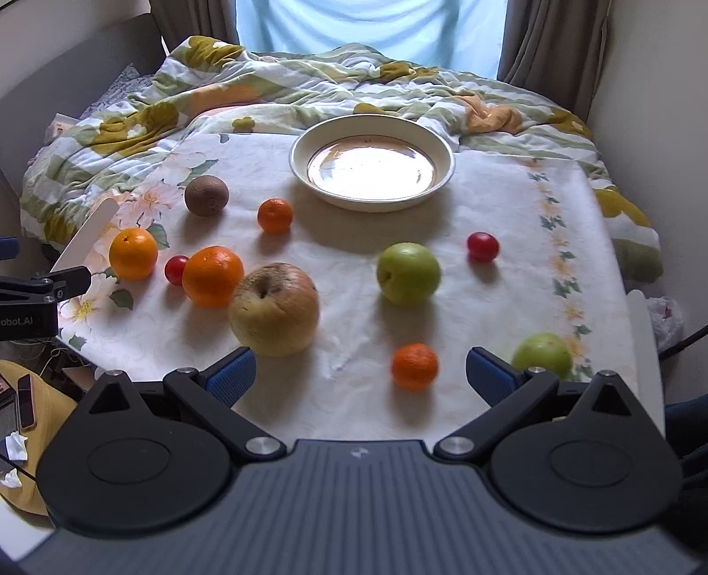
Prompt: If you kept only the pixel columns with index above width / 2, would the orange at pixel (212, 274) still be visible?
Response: No.

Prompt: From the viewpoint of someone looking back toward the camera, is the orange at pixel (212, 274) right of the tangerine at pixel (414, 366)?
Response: Yes.

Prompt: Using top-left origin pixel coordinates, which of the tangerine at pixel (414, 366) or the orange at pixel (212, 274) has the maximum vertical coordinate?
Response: The tangerine.

